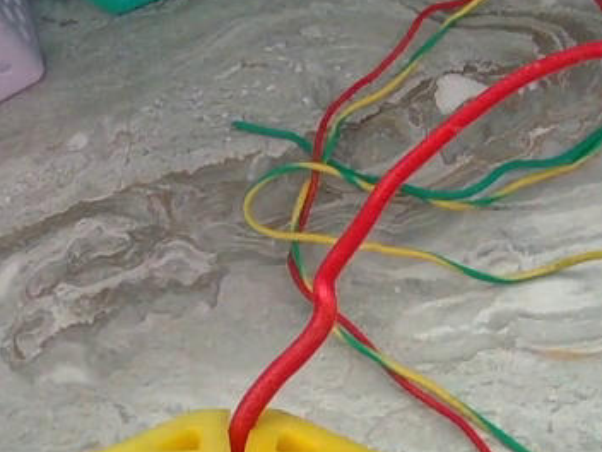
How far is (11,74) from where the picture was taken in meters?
0.33

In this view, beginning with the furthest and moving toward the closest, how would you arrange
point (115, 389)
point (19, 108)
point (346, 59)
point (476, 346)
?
point (19, 108), point (346, 59), point (115, 389), point (476, 346)

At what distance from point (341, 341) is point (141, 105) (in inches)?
6.06

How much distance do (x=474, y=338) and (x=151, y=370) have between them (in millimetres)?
124

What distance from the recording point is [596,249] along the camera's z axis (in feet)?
0.82

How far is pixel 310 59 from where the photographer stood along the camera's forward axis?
1.022 feet

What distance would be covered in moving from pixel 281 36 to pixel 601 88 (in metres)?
0.14

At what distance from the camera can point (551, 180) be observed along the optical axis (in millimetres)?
264

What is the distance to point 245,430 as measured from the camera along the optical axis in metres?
0.08

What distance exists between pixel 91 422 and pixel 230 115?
0.15 meters

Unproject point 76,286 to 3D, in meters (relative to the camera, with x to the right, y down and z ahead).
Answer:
(-0.100, 0.027, 0.290)

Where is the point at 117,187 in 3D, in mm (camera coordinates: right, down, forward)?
(-86, -18, 307)

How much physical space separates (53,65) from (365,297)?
212mm

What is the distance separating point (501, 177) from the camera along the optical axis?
26.8 centimetres

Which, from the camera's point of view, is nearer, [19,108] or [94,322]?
[94,322]

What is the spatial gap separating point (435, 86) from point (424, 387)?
0.414 feet

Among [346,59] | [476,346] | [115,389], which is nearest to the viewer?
[476,346]

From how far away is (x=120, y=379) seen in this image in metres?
0.27

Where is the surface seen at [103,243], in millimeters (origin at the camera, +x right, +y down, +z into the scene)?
(-89, 8, 296)

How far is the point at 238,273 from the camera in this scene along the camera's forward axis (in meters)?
0.28

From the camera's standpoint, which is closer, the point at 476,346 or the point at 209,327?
the point at 476,346

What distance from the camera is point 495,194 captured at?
26.4 centimetres

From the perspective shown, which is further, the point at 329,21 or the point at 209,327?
the point at 329,21
